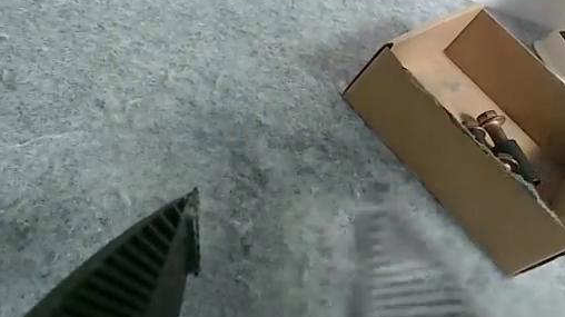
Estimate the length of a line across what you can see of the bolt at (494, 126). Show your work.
Physical size ≈ 2.4 cm
Opposite edges: (487, 112), (502, 141)
Apparent size = √((502 - 487)² + (141 - 112)²) = 33 px
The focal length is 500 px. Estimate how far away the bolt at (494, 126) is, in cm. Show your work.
Distance from the camera = focal length × physical size / apparent size = 500 × 2.4 / 33 = 36.4 cm
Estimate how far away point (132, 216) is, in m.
0.222
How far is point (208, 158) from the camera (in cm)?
26.0
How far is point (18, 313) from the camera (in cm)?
18.1
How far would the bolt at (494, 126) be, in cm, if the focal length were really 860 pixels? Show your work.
Distance from the camera = focal length × physical size / apparent size = 860 × 2.4 / 33 = 62.5 cm
